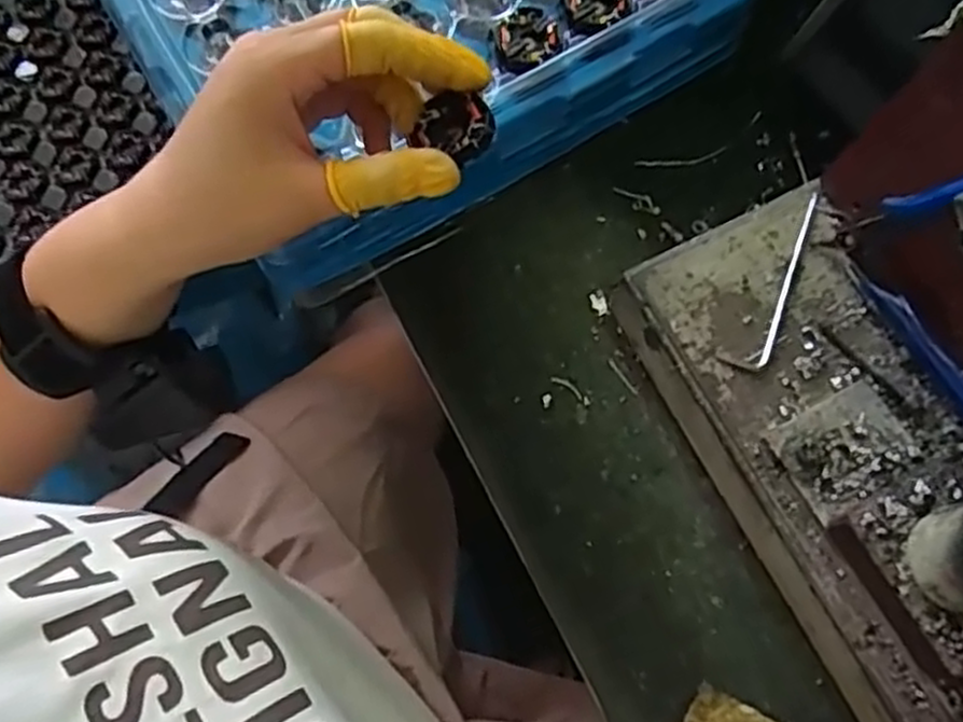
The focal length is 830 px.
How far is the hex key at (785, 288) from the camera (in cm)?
35.2
